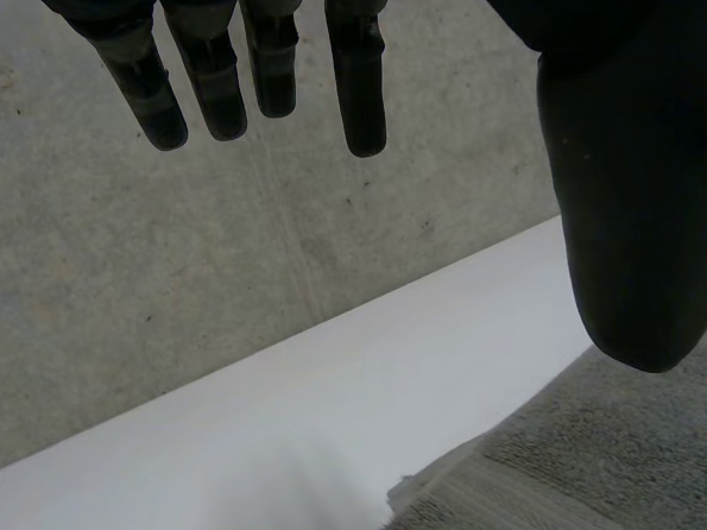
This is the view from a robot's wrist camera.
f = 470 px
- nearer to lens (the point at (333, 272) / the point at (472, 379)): point at (472, 379)
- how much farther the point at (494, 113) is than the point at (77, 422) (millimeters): 192
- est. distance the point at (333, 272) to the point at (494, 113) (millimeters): 382
